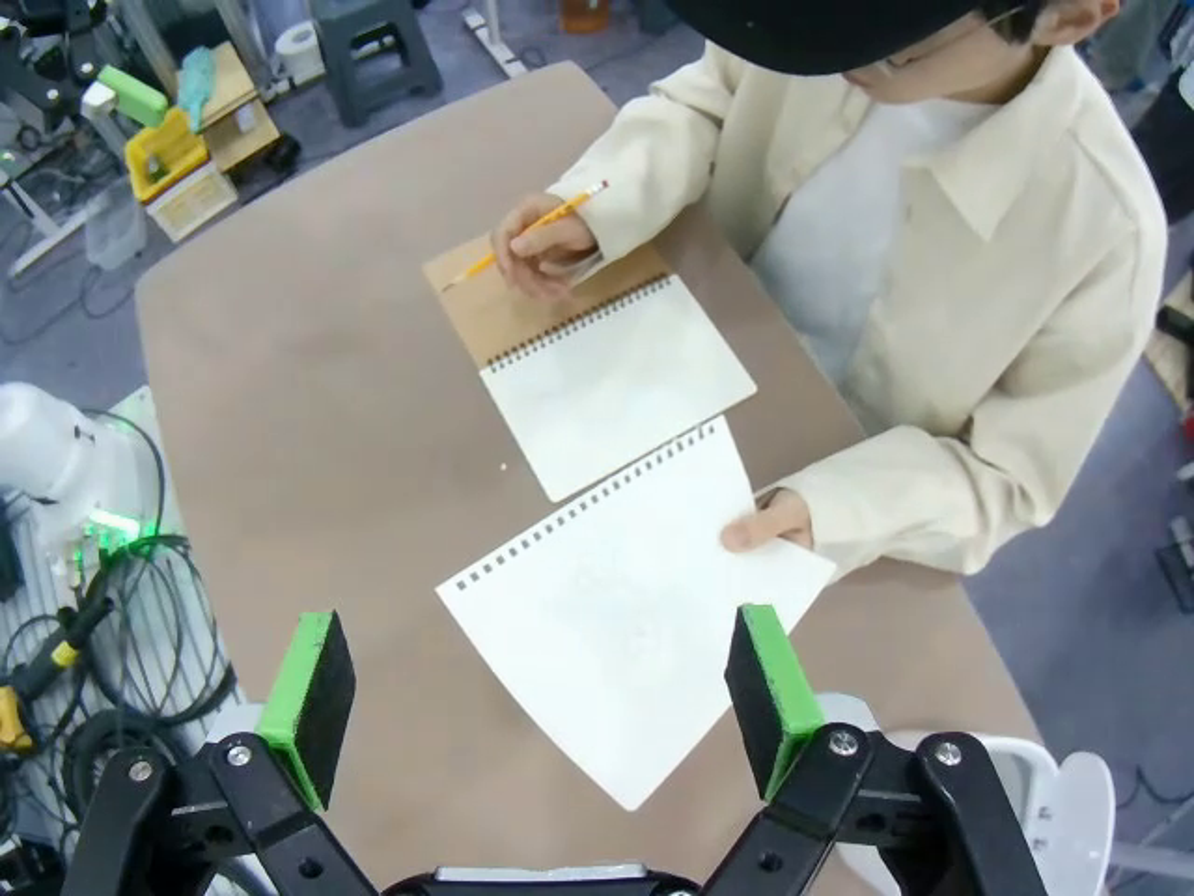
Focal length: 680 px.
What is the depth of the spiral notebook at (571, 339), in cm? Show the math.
Actual size ≈ 20.7 cm
Opposite edges: (487, 386), (680, 279)
Apparent size = sqrt((680 - 487)^2 + (386 - 279)^2) = 221 px
Depth = focal length * actual size / apparent size = 680 * 20.7 / 221 = 63.7 cm
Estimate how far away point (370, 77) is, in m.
1.840
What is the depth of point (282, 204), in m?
0.670
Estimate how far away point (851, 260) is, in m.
0.547
